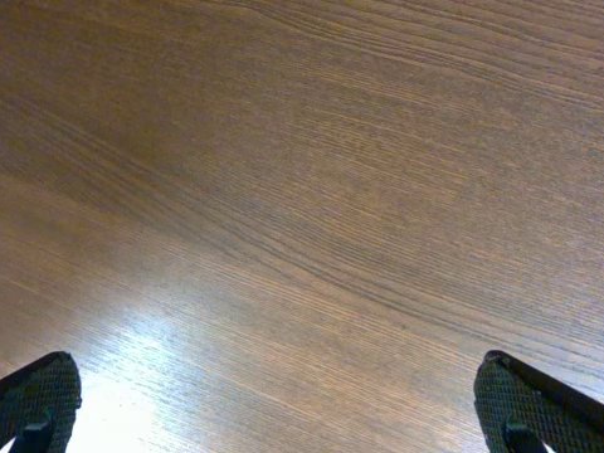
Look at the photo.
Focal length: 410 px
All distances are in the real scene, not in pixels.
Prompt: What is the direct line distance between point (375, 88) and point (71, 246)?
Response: about 28 centimeters

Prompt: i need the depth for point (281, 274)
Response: about 31 centimeters

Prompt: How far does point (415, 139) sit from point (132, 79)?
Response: about 22 centimeters

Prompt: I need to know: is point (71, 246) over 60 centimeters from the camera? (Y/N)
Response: N

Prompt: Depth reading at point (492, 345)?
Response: about 29 centimeters

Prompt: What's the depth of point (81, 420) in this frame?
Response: about 37 centimeters

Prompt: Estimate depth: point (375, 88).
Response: about 28 centimeters

